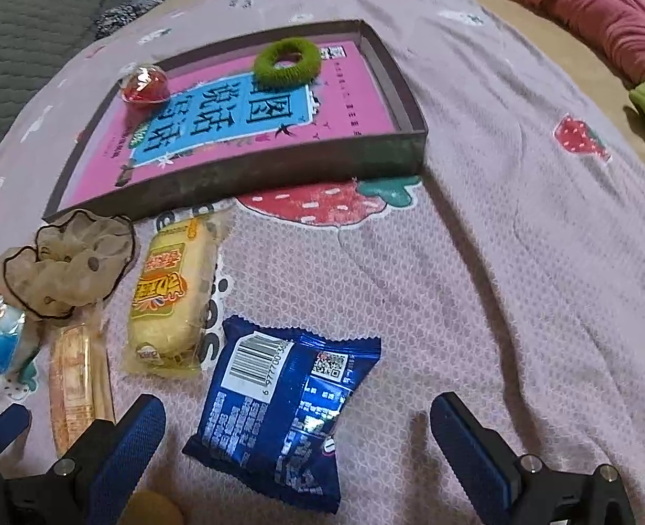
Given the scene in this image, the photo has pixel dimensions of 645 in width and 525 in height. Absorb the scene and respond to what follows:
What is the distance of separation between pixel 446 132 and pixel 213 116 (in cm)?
19.4

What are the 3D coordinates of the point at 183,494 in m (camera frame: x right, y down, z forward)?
(-0.063, 0.104, 0.108)

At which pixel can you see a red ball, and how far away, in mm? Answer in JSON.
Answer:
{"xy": [146, 86], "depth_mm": 252}

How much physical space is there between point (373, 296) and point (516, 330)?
72 millimetres

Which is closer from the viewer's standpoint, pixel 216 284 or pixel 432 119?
pixel 216 284

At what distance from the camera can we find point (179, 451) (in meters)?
0.12

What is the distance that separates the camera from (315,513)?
10.1cm

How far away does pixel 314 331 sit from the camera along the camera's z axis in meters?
0.15

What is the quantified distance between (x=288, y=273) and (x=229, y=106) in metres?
0.19

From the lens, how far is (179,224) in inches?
6.63

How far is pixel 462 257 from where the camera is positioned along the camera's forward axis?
158 mm

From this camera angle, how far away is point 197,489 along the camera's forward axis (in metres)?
0.11

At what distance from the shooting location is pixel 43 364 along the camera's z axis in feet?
0.49

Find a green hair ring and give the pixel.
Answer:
(287, 61)

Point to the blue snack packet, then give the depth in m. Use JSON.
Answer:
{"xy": [285, 417], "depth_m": 0.107}

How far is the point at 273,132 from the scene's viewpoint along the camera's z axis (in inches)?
9.19

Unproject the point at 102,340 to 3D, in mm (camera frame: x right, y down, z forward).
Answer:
(-131, 43, 156)

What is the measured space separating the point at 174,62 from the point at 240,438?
398mm

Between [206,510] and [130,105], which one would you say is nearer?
[206,510]

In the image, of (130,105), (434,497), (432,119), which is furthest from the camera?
(130,105)
